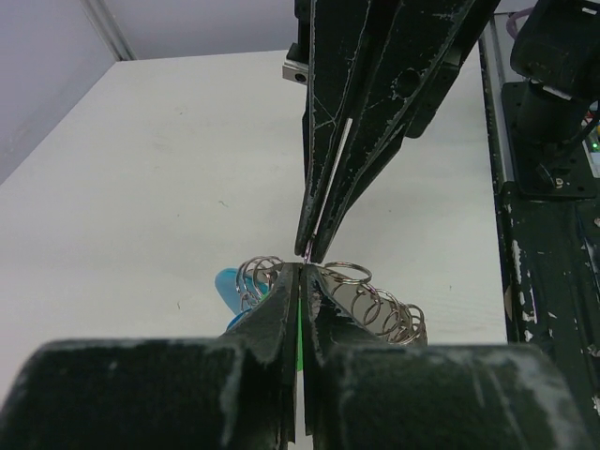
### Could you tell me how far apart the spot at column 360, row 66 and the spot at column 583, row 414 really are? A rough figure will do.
About 0.29 meters.

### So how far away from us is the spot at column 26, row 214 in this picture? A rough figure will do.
About 0.50 meters.

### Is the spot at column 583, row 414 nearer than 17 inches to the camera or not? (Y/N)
Y.

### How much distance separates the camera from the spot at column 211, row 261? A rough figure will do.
About 0.40 meters.

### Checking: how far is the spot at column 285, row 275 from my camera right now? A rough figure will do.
About 0.13 meters.

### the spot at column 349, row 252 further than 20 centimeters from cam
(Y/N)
Y.

